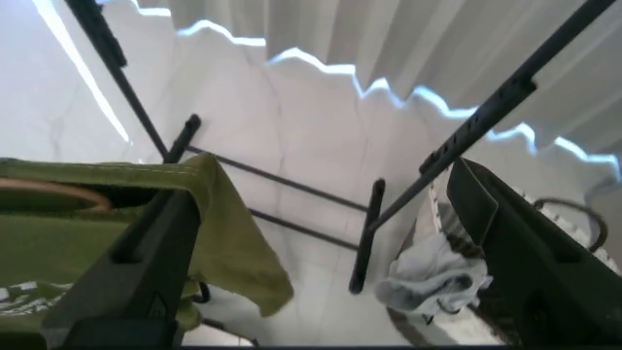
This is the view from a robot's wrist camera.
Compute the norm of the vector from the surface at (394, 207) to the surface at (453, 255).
The vector from the surface at (394, 207) to the surface at (453, 255) has a length of 26.3 centimetres.

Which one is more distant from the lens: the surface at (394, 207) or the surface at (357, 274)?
Of the surface at (394, 207) and the surface at (357, 274), the one with the larger depth is the surface at (357, 274).

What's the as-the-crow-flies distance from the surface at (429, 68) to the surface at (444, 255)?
Measured point to point, the surface at (429, 68) and the surface at (444, 255) are 84.3 centimetres apart.

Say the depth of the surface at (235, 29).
From the lens, the surface at (235, 29) is about 133.9 centimetres away.

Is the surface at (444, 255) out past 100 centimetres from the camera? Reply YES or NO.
NO

